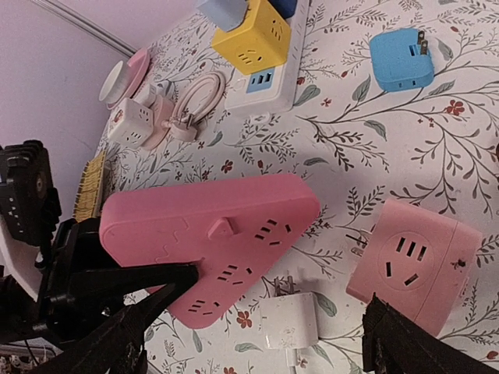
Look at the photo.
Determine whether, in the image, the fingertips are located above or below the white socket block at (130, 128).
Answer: below
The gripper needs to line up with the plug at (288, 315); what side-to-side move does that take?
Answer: right 2.6cm
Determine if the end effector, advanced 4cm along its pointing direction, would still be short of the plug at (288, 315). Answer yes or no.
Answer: yes
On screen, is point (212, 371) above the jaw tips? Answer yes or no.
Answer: no
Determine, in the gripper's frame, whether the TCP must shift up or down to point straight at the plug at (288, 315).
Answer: down
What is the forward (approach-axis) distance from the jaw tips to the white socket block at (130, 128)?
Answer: 31.1cm
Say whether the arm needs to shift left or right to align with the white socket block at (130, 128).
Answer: left
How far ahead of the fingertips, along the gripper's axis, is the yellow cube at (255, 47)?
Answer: 21.3cm
